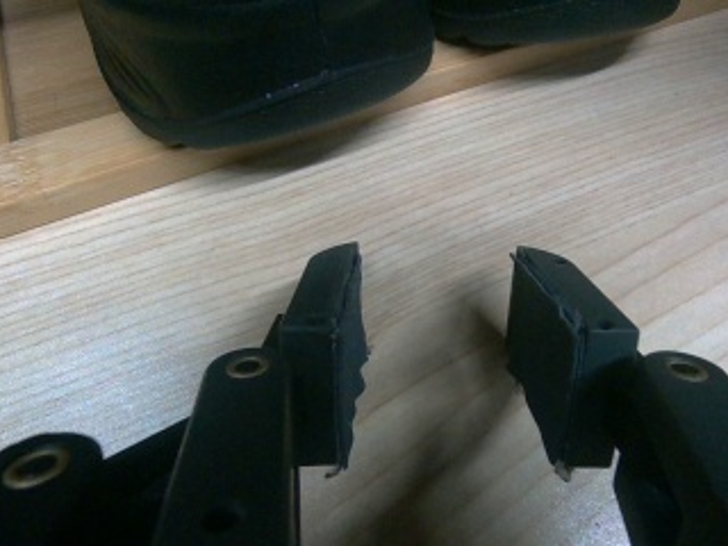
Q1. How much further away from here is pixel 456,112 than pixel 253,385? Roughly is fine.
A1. Something like 8 centimetres.

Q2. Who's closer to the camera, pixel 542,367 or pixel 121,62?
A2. Pixel 542,367, by the look of it.

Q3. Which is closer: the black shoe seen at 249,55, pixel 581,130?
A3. The black shoe seen at 249,55.

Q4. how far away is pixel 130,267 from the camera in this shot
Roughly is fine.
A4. It's 12 centimetres away.

